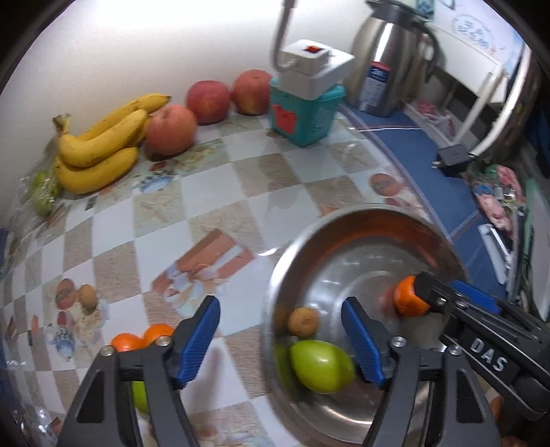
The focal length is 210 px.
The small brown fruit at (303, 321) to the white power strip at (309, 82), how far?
roughly 8.7 inches
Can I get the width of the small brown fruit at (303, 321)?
I'd estimate 1.0 inches.
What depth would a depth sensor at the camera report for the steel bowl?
Depth: 7.6 inches.
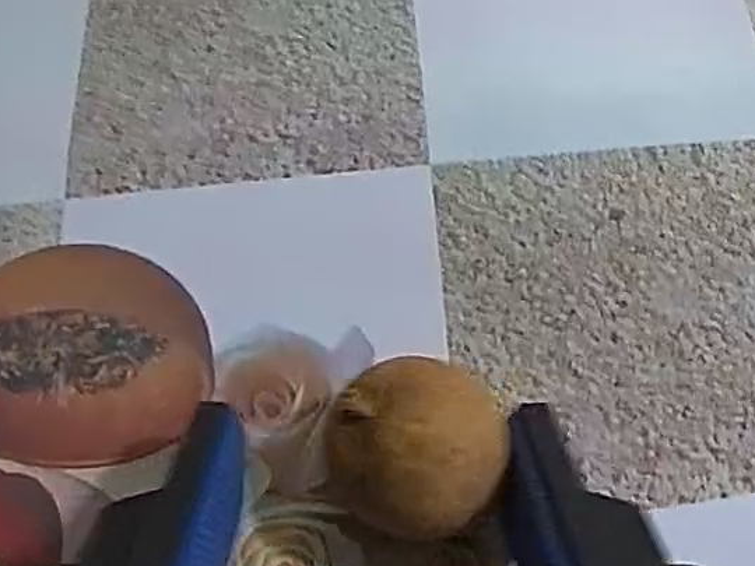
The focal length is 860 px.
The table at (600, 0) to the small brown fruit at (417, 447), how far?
roughly 3.8 inches
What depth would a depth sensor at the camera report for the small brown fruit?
Depth: 4.3 inches.
